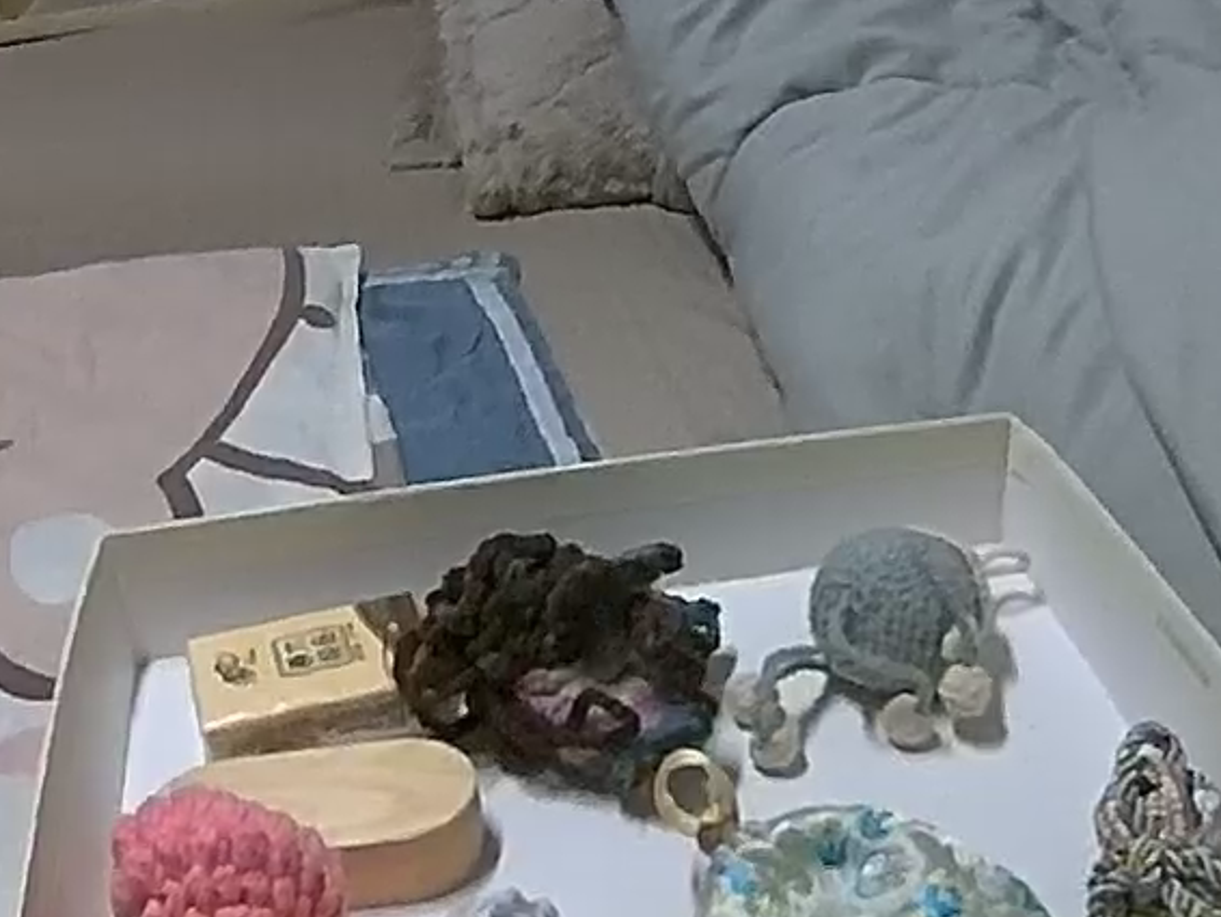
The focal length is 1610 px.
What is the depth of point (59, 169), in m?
0.991
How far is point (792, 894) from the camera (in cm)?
37.3
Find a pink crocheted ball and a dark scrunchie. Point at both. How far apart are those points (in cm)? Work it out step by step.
Pink crocheted ball: pixel (227, 879), depth ≈ 34.9 cm
Dark scrunchie: pixel (561, 639), depth ≈ 45.5 cm
Gap across the image ≈ 8.8 cm
Depth gap = 45.5 - 34.9 = 10.6 cm
Distance = √(gap across the image² + depth gap²) = √(8.8² + 10.6²) = 13.8 cm
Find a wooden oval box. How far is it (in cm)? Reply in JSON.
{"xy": [408, 814], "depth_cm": 42.3}
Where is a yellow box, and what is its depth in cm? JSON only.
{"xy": [292, 687], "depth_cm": 46.8}
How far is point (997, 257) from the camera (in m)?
0.601
